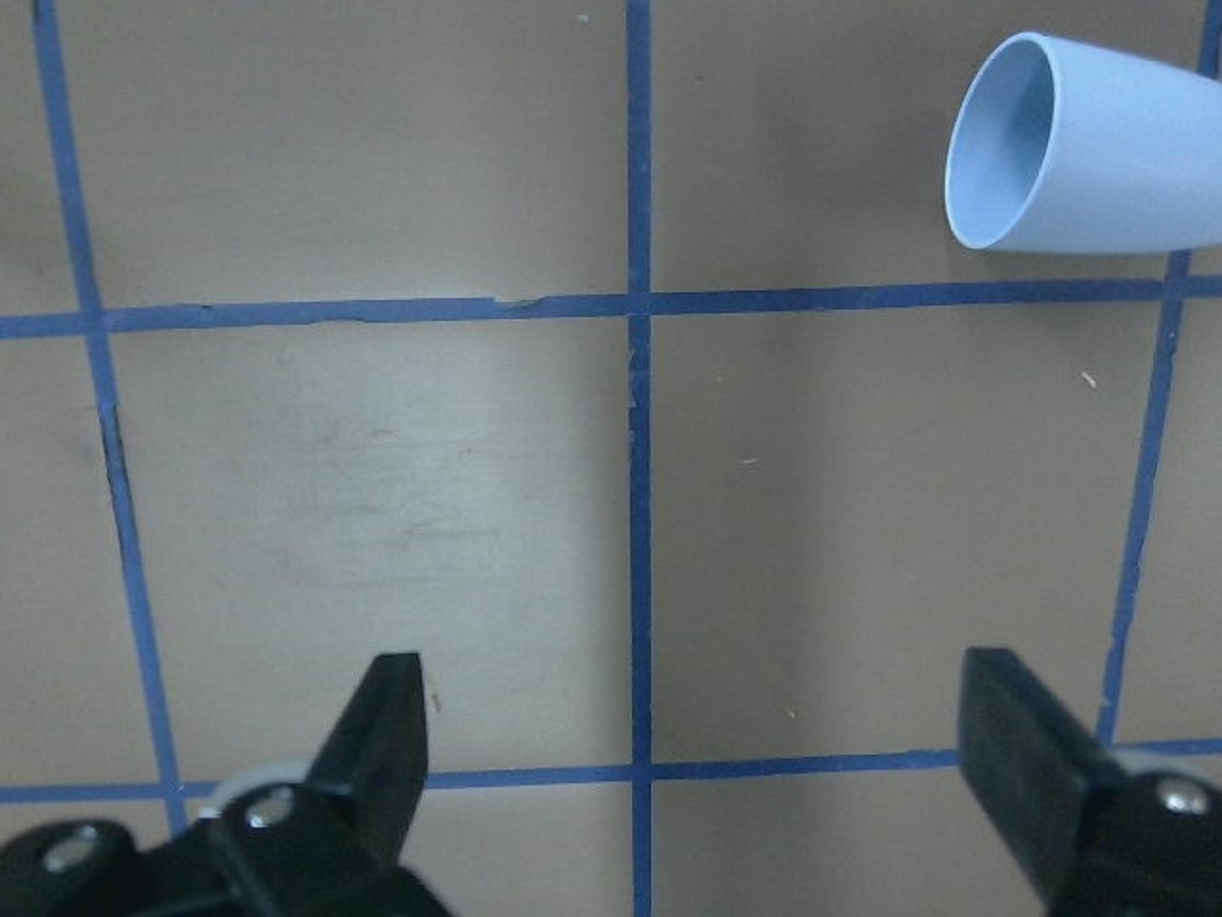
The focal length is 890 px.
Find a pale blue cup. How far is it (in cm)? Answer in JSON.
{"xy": [1083, 144], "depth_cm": 30.9}
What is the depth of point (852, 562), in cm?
43.1
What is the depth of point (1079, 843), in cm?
10.5
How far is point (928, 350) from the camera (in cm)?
40.4
